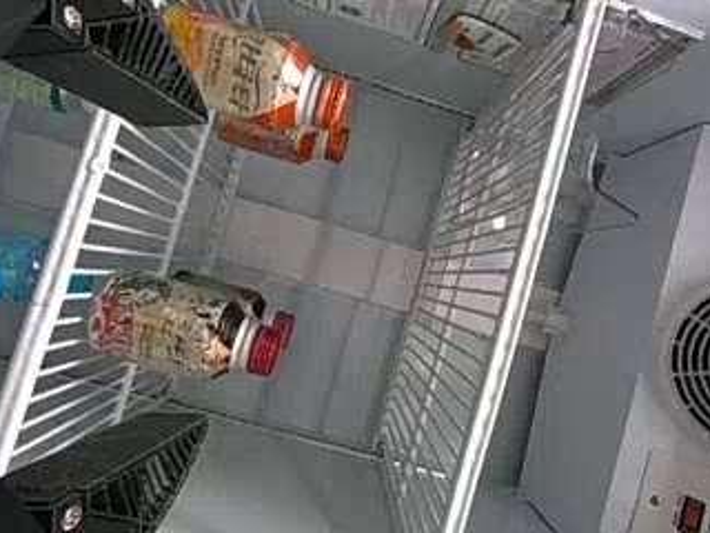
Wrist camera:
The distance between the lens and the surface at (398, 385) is 64 centimeters.
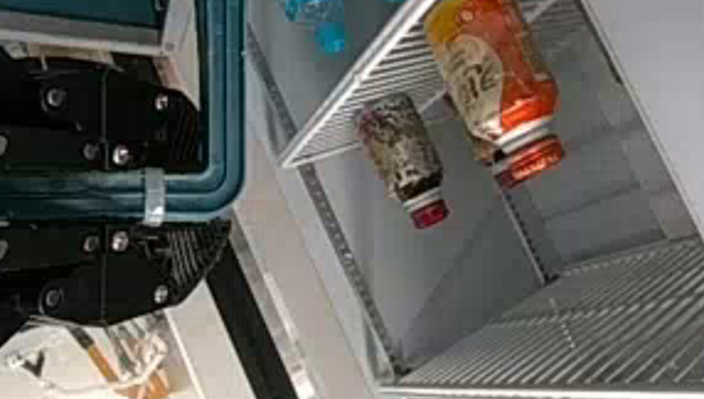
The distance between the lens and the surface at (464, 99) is 36 centimeters.
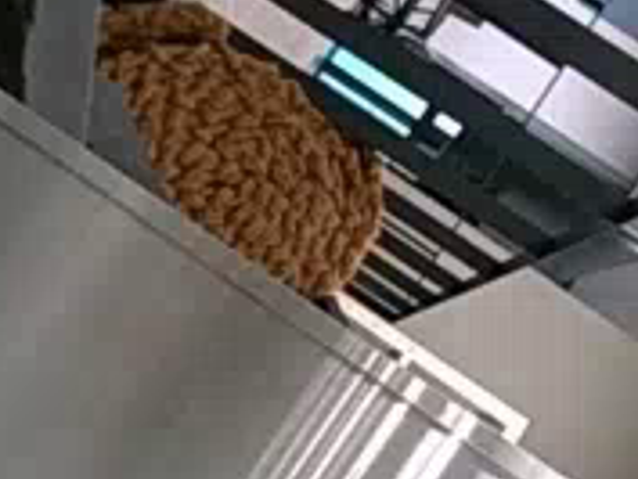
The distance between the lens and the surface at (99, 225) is 57 centimeters.
